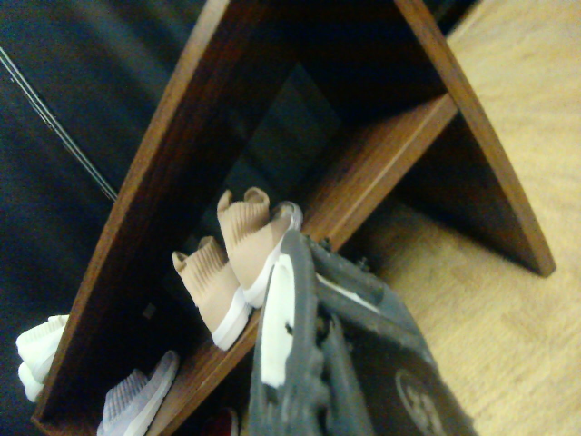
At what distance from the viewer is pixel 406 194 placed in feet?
1.09

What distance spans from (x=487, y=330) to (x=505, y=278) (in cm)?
4.2

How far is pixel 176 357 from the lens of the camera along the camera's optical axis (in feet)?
1.04

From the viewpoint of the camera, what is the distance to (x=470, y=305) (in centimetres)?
20.3

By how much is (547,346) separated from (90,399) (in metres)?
0.46

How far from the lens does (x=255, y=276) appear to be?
0.633 ft

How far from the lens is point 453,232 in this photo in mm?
251

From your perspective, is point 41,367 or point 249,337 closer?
point 249,337

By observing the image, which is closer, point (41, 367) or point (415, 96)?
point (415, 96)

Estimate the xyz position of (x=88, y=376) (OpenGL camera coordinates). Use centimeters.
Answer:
(-22.6, -21.9, -32.9)

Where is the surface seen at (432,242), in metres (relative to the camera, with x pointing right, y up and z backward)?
(0.163, -0.043, -0.262)

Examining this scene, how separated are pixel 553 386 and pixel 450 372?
0.189ft

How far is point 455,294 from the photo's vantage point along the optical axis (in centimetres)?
21.6

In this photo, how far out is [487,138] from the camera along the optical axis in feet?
0.50

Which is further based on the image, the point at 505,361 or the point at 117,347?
the point at 117,347

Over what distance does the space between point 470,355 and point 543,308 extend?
0.185ft

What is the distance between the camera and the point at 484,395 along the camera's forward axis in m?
0.17

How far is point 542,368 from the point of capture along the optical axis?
0.15m

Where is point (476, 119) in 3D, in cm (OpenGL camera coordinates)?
(12.0, 4.7, -15.0)

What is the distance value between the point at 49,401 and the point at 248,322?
0.26m

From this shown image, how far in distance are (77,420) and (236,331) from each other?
280 millimetres
